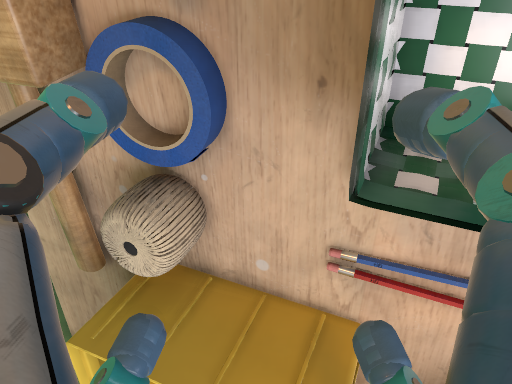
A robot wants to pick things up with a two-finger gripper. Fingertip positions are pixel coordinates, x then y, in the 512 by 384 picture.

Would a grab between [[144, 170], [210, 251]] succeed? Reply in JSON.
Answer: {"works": false, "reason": "slips"}

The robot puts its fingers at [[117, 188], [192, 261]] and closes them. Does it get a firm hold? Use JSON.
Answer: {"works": true}

